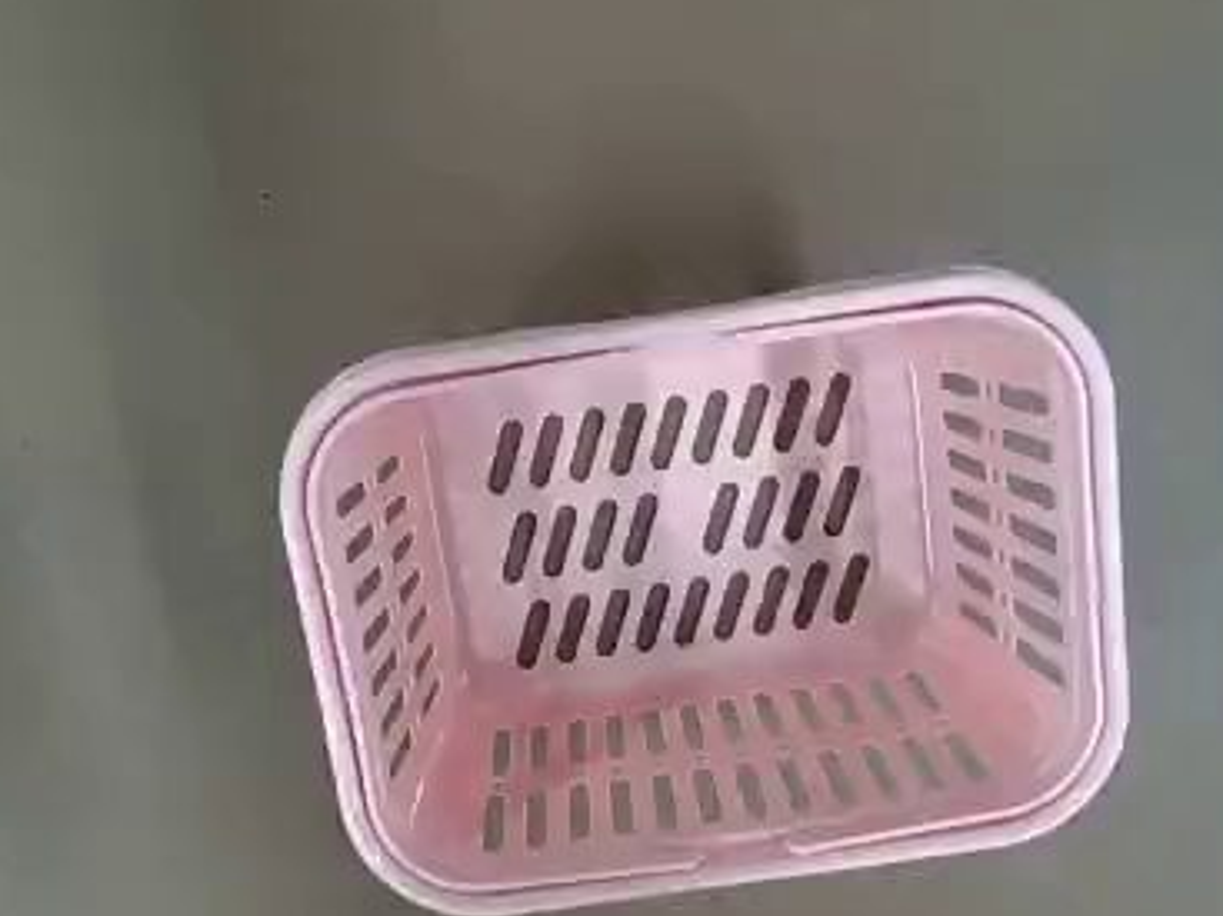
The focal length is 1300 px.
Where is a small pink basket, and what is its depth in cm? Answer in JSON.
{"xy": [728, 594], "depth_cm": 58.8}
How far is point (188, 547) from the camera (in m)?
0.587
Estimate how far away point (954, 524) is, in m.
0.554
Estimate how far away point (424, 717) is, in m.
0.535
